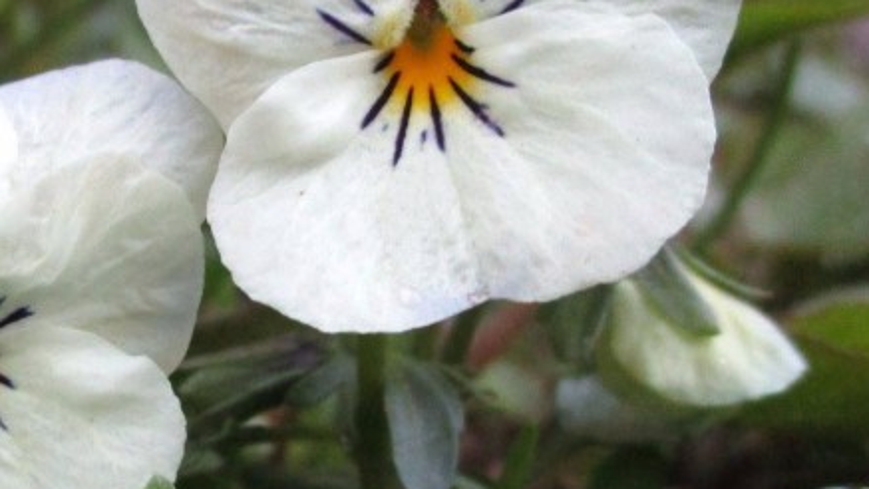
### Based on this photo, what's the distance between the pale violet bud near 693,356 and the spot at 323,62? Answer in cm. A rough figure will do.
3 cm

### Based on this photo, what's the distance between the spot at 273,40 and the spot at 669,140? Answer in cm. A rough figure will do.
2 cm

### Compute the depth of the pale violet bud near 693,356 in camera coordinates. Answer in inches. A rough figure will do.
4 in

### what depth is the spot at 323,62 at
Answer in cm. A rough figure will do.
10 cm

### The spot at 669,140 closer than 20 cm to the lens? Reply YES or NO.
YES

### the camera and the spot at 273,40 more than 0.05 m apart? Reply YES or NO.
YES

